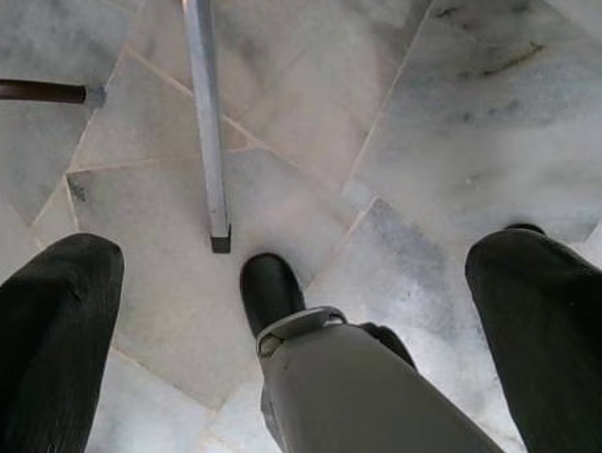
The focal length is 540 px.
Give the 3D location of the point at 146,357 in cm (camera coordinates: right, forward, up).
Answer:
(-18.1, 60.6, -15.4)

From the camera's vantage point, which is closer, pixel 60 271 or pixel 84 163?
pixel 60 271

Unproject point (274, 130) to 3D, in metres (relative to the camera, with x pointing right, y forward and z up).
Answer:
(-0.031, 0.613, 0.111)

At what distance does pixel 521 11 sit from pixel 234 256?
443 millimetres

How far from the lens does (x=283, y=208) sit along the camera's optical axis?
61.6 cm

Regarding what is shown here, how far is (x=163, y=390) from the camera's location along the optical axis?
60.8cm

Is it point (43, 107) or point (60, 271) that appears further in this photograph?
point (43, 107)

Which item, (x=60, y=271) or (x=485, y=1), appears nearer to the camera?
(x=60, y=271)

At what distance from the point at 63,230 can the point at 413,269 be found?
1.353 feet

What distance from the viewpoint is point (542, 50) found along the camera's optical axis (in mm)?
635

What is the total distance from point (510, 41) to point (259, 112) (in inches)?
12.09

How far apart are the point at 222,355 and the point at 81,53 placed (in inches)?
15.26

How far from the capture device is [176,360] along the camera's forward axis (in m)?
0.61

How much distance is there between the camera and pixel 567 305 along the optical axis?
0.08 meters

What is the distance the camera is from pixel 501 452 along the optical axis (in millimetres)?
113

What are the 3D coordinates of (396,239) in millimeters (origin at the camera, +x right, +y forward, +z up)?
(112, 629, -16)

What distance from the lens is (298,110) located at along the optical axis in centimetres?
61.4

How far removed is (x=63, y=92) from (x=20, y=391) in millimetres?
558

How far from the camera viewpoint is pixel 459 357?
0.64 m

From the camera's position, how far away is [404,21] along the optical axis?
0.62 metres

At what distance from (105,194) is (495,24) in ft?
1.63
